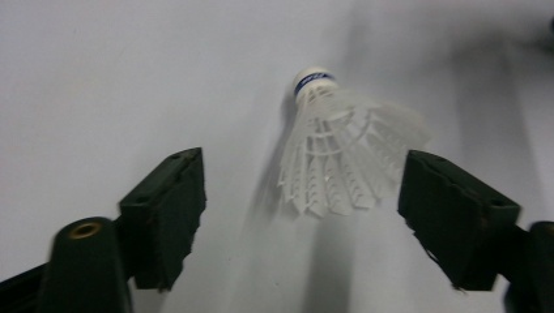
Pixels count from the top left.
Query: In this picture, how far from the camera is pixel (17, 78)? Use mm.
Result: Approximately 181 mm.
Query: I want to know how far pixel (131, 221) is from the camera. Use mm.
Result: Approximately 65 mm.
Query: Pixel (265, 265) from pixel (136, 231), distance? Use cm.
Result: Approximately 7.4 cm.
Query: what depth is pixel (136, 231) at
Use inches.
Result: Approximately 2.6 in.
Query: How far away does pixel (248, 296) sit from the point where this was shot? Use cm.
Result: Approximately 12.1 cm.
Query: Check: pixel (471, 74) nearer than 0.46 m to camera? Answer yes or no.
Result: Yes.
